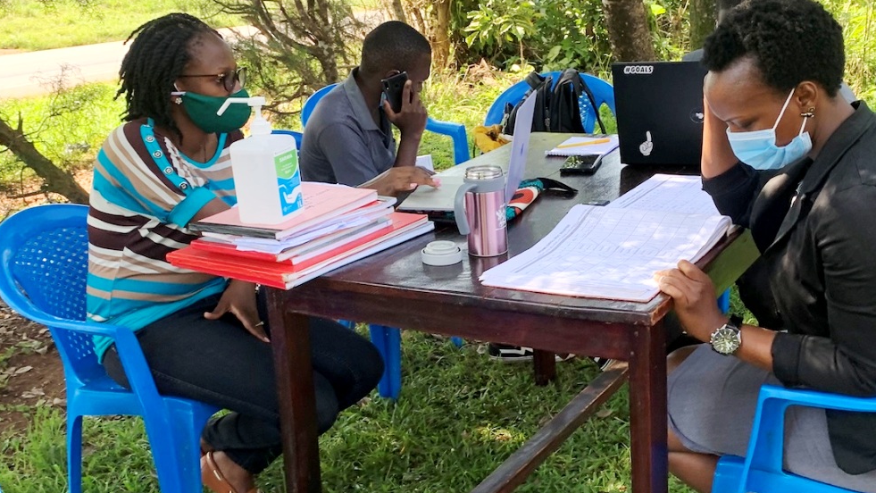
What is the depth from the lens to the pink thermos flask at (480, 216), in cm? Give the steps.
Edge pixels: (480, 165), (481, 257)
Physical size across the view ≈ 19.9 cm
Size in pixels = √((481 - 480)² + (257 - 165)²) = 92 px
Focal length ≈ 940 px
Distance = focal length × physical size / size in pixels = 940 × 19.9 / 92 = 203.3 cm
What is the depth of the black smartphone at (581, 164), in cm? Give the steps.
Edge pixels: (561, 165), (601, 165)
Physical size across the view ≈ 11.9 cm
Size in pixels = 601 - 561 = 40 px
Distance = focal length × physical size / size in pixels = 940 × 11.9 / 40 = 279.6 cm
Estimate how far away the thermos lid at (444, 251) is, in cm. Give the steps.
Edge pixels: (421, 253), (462, 253)
Physical size across the view ≈ 8.8 cm
Size in pixels = 462 - 421 = 41 px
Distance = focal length × physical size / size in pixels = 940 × 8.8 / 41 = 201.8 cm
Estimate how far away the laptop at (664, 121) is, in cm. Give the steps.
Edge pixels: (658, 61), (658, 167)
Physical size across the view ≈ 30.8 cm
Size in pixels = 167 - 61 = 106 px
Distance = focal length × physical size / size in pixels = 940 × 30.8 / 106 = 273.1 cm
